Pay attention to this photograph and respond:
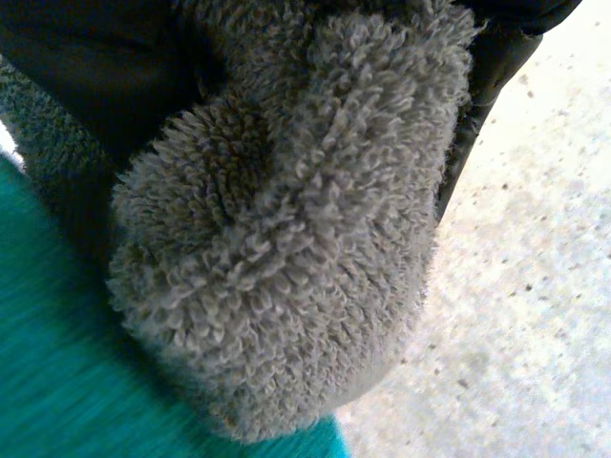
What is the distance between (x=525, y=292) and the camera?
0.462m

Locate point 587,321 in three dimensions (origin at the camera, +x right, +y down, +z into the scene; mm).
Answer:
(342, 114, 446)

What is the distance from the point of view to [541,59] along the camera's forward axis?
531 mm

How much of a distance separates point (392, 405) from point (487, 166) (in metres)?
0.333

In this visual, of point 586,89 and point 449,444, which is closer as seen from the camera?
point 449,444

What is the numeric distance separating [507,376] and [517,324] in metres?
0.062

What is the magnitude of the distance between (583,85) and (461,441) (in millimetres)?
497

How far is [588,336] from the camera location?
0.442 meters

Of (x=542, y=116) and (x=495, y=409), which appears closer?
(x=495, y=409)

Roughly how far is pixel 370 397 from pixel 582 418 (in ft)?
0.780

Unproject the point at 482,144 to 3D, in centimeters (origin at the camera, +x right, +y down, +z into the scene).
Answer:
(24.7, -11.1, 51.2)

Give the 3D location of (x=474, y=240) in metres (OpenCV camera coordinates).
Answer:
(0.221, 0.019, 0.484)

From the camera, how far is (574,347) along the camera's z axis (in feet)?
1.448

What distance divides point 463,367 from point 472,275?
0.113 meters

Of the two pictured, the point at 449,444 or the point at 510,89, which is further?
the point at 510,89

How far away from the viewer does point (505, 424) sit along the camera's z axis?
43.1 cm

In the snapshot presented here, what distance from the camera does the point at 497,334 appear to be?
1.491ft

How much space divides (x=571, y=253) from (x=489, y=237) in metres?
0.099

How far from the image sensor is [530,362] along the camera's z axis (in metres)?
0.443

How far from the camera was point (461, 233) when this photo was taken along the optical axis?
488 mm

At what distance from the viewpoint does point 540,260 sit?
1.538 feet
